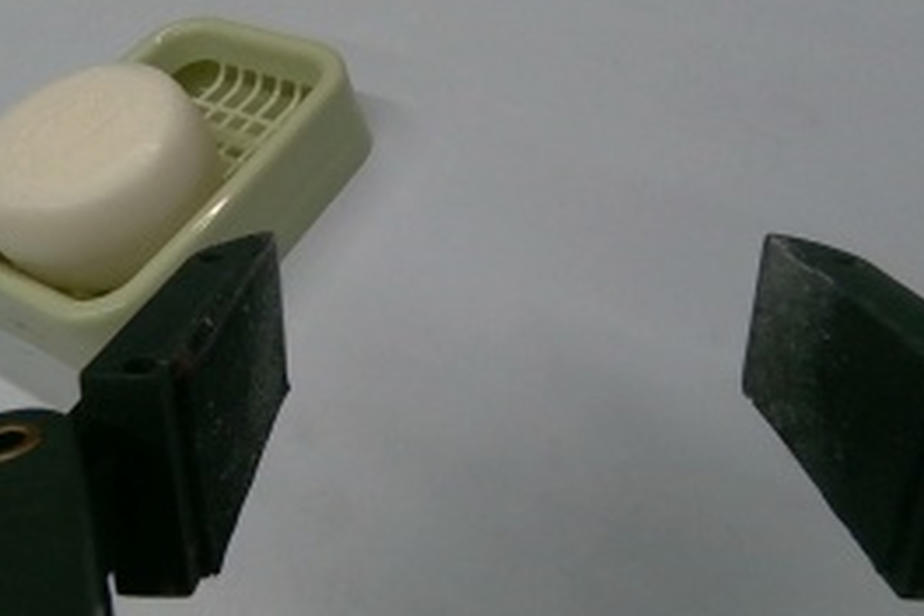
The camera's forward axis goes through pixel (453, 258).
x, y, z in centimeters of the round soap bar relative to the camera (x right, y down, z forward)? (-9.3, -2.4, 19.8)
